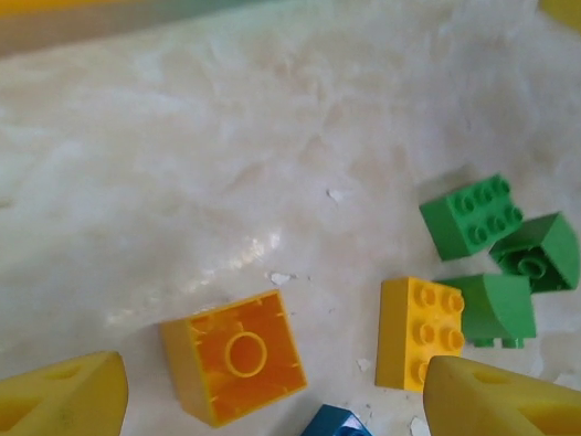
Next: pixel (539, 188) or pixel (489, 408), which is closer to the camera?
Pixel (489, 408).
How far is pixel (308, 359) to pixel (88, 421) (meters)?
0.118 metres.
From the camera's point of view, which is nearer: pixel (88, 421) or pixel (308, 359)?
Pixel (88, 421).
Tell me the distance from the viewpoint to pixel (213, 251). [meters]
0.176 metres.
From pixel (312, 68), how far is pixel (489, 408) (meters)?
0.189 metres.
